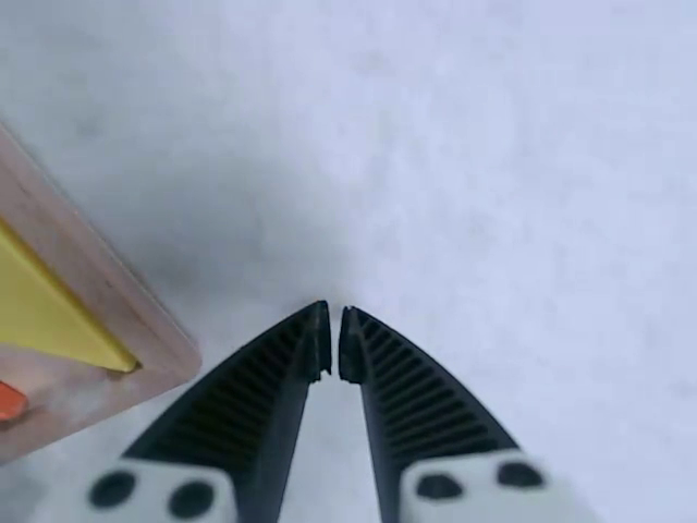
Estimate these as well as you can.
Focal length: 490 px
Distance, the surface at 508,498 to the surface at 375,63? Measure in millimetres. about 80 millimetres
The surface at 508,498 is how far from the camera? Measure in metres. about 0.072 metres
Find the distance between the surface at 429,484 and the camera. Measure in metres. about 0.075 metres
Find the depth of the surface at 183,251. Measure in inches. about 4.7 inches
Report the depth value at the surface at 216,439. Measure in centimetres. about 8.6 centimetres
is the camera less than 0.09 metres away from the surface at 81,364 nope
